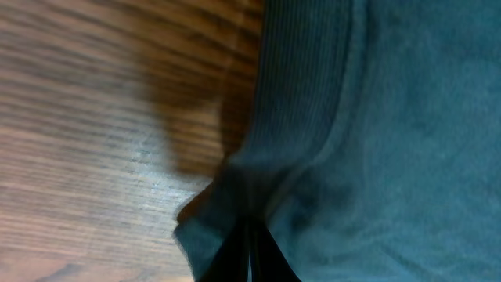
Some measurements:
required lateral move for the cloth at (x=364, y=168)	Right
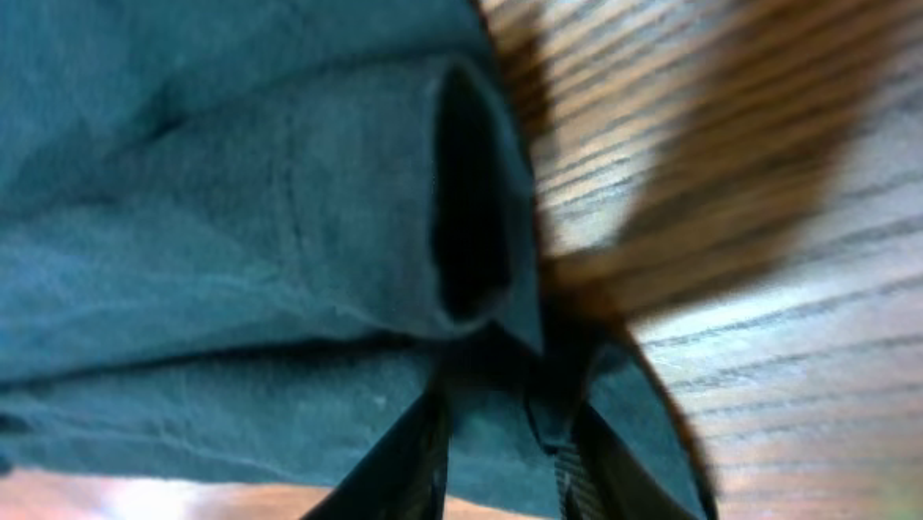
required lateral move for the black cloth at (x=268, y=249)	Left
